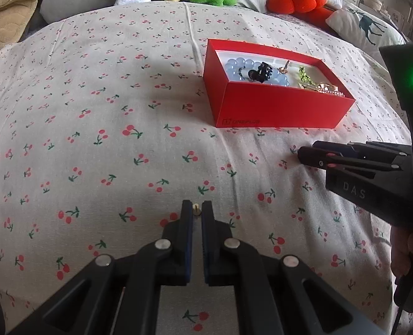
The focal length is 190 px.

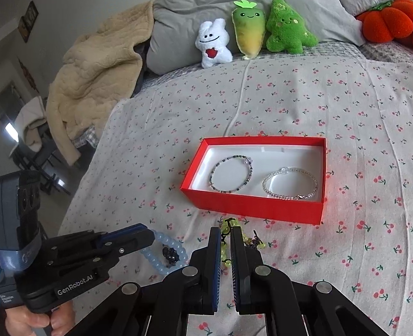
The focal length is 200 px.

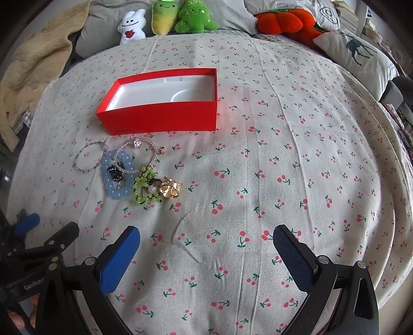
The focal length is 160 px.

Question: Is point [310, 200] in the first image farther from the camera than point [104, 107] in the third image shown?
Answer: nope

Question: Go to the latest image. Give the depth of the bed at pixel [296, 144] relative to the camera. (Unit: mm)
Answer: 206 millimetres

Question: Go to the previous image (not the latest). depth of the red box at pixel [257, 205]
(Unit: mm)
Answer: 214 millimetres

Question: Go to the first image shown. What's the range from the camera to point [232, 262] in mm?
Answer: 70 millimetres

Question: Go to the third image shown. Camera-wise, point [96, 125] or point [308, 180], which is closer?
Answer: point [308, 180]

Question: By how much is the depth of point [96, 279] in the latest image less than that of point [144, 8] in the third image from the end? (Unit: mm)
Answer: 245 millimetres

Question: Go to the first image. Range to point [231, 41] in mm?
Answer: 190 millimetres

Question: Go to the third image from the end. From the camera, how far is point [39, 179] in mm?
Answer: 120 millimetres

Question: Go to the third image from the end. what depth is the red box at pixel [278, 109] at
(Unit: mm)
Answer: 176 millimetres

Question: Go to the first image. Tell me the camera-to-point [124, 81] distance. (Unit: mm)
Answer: 200 millimetres

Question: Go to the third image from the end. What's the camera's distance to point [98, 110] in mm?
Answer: 168 millimetres

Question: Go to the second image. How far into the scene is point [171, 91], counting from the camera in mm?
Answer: 541 millimetres

